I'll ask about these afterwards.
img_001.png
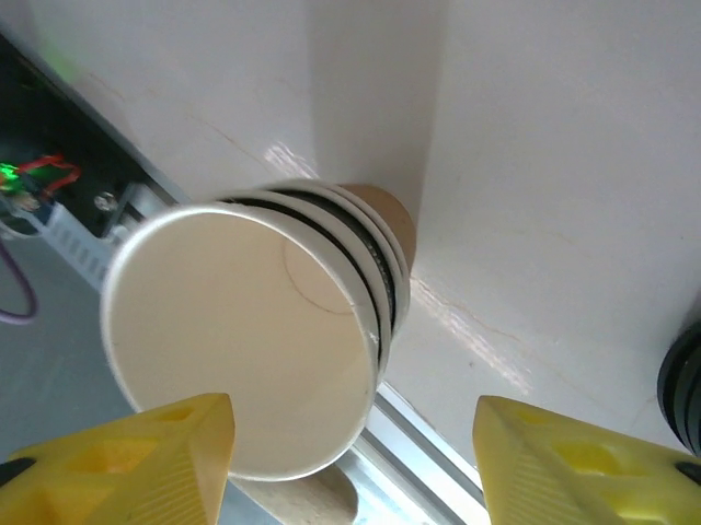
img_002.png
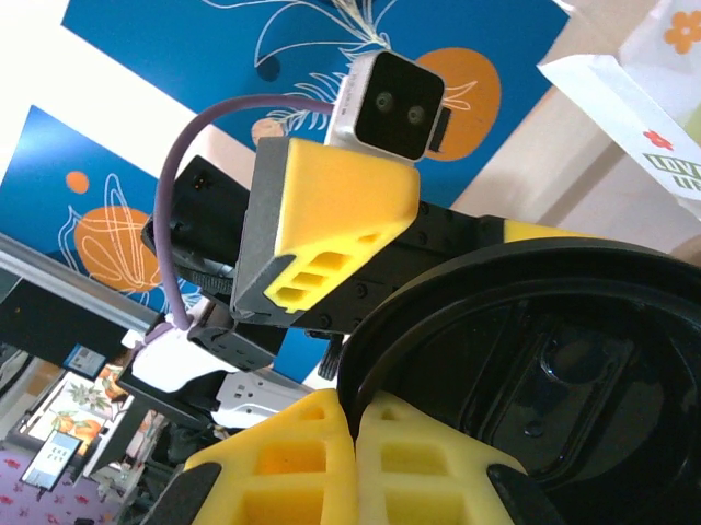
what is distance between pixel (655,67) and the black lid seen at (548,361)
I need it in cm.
28.5 cm

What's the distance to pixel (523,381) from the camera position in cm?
9.2 cm

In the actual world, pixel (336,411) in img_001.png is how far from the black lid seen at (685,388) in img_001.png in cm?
16.3 cm

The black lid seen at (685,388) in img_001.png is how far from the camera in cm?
19.2 cm

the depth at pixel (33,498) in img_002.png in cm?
299.1 cm

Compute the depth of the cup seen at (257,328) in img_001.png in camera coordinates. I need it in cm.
19.3 cm

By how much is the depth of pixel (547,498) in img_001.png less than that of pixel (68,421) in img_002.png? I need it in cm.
339.5 cm

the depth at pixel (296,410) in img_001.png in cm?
15.6 cm

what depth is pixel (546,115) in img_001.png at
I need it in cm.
21.3 cm

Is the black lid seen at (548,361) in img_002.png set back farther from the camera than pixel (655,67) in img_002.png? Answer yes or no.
no

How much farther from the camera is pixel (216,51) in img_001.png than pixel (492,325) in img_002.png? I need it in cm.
17.1 cm

